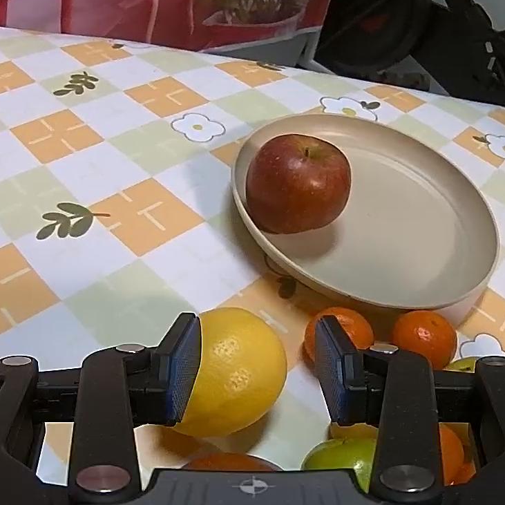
In this image, is the red apple @ [298, 178] narrower than 0.04 m? Reply YES or NO.
Answer: NO.
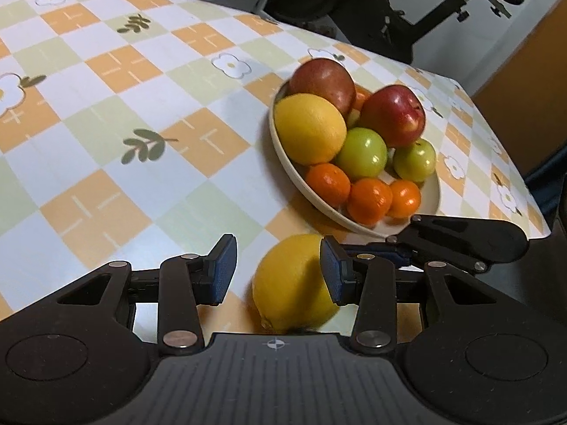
In this image, is the lemon @ [311, 129] narrower than 0.11 m? Reply YES or NO.
Answer: YES.
